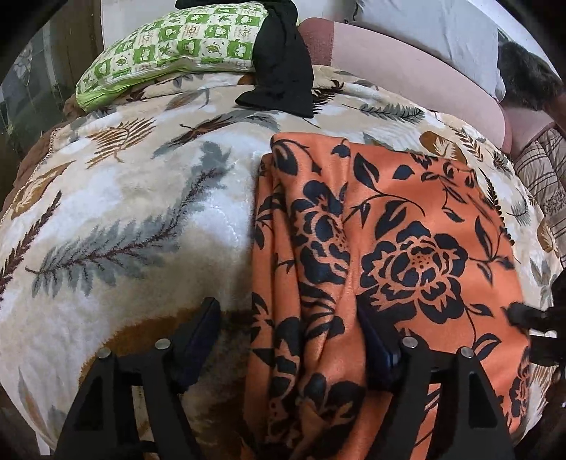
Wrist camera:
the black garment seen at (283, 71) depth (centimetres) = 29
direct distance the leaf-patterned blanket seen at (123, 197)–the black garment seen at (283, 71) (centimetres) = 32
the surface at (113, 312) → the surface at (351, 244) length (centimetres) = 16
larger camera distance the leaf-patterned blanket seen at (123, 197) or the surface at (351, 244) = leaf-patterned blanket seen at (123, 197)
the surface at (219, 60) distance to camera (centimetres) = 28
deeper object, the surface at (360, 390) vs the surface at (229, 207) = surface at (229, 207)
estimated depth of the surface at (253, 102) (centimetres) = 27
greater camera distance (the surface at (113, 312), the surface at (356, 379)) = surface at (113, 312)
